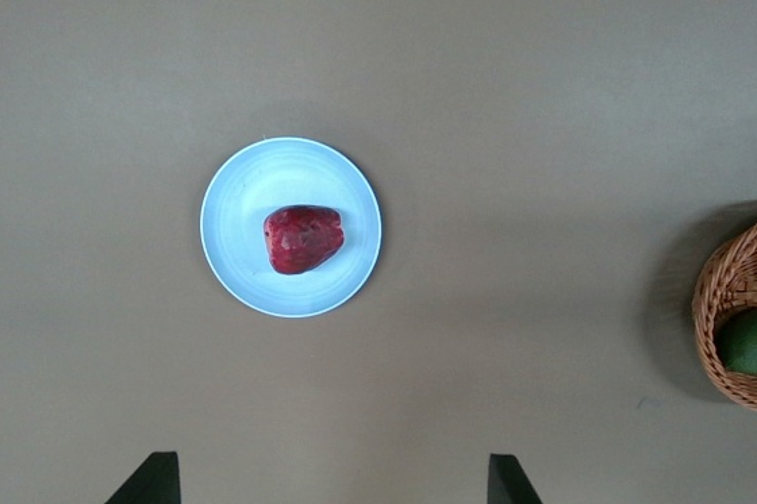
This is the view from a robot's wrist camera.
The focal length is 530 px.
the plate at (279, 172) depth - 22.7 inches
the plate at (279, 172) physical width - 7.8 inches
